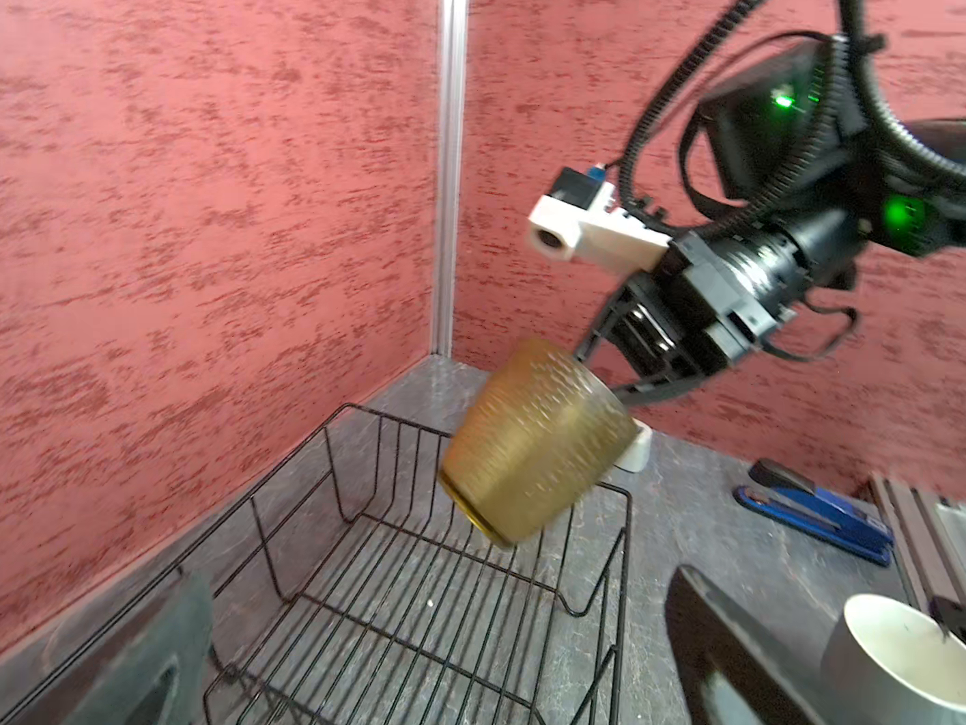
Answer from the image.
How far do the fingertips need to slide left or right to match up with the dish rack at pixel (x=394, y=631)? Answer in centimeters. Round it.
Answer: Best guess: 4 centimeters left.
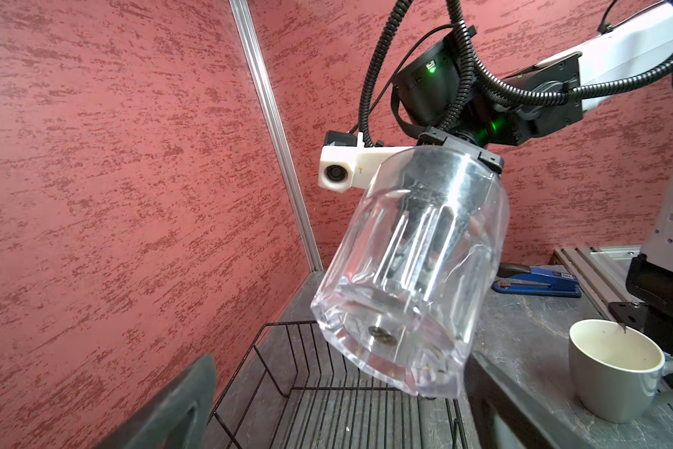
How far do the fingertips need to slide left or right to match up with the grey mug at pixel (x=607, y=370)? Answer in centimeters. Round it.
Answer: Best guess: 32 centimeters right.
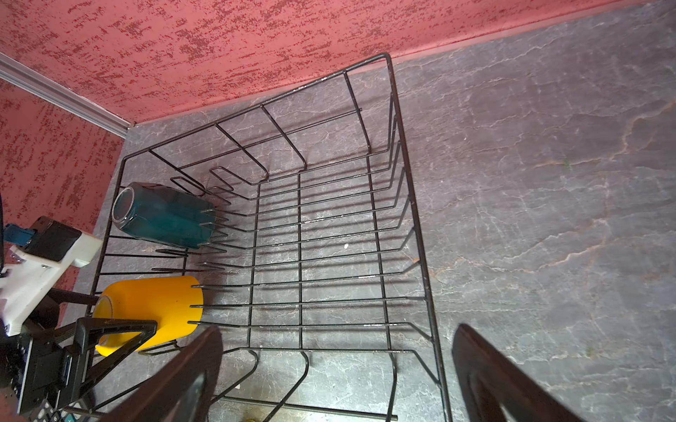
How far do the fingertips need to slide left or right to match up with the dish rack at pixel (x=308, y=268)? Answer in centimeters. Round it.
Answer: Best guess: 4 centimeters left.
